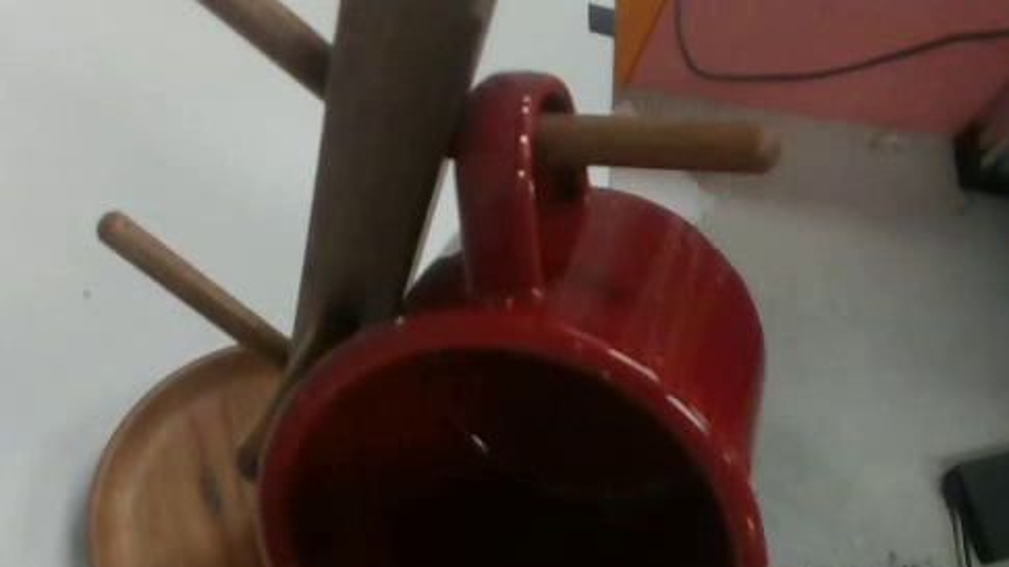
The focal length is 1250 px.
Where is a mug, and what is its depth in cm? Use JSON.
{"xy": [511, 464], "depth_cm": 33.3}
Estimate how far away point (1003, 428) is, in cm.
130.5
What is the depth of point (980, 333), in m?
1.346
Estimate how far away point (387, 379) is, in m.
0.272
